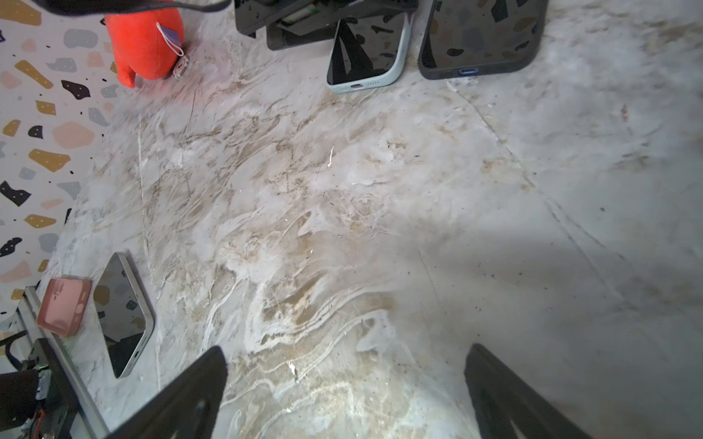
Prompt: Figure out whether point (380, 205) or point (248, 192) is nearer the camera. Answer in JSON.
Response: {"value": "point (380, 205)"}

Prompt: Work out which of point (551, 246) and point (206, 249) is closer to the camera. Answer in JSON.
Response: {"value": "point (551, 246)"}

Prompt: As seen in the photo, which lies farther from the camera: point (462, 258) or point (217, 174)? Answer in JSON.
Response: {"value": "point (217, 174)"}

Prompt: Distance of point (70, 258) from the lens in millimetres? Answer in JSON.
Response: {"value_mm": 443}

